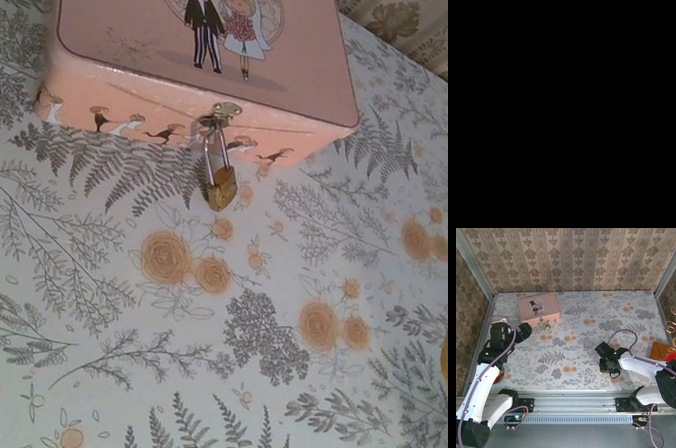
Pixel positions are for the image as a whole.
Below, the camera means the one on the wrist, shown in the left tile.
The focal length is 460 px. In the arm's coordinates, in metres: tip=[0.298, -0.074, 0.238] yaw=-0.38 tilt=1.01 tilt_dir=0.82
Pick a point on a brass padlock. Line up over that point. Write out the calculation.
Brass padlock: at (222, 186)
Spot straight below the gripper: (23, 386)
Offset right in the image ≈ 0.121 m
Offset up in the image ≈ 0.143 m
Image right, in the arm's axes = (cos(yaw), sin(yaw)) = (cos(-0.38), sin(-0.38)) = (0.929, -0.371)
Image up, in the arm's axes = (-sin(yaw), cos(yaw)) = (0.371, 0.929)
Move = offset right · image right + offset up · image up = 0.121 · (0.929, -0.371) + 0.143 · (0.371, 0.929) = (0.165, 0.088) m
Goal = tip + move = (0.298, -0.074) + (0.165, 0.088) = (0.463, 0.014) m
Distance to move = √(0.165² + 0.088²) = 0.187 m
Lined up to begin with (within 0.02 m)? 0.187 ≥ 0.02, so no
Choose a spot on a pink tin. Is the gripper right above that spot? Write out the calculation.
Pink tin: at (199, 25)
Spot straight below the gripper: (23, 386)
Offset right in the image ≈ 0.067 m
Offset up in the image ≈ 0.230 m
Image right, in the arm's axes = (cos(yaw), sin(yaw)) = (cos(-0.38), sin(-0.38)) = (0.929, -0.371)
Image up, in the arm's axes = (-sin(yaw), cos(yaw)) = (0.371, 0.929)
Move = offset right · image right + offset up · image up = 0.067 · (0.929, -0.371) + 0.230 · (0.371, 0.929) = (0.148, 0.189) m
Goal = tip + move = (0.298, -0.074) + (0.148, 0.189) = (0.446, 0.115) m
Distance to move = √(0.148² + 0.189²) = 0.240 m
Lined up (within 0.02 m)? 0.240 ≥ 0.02, so no
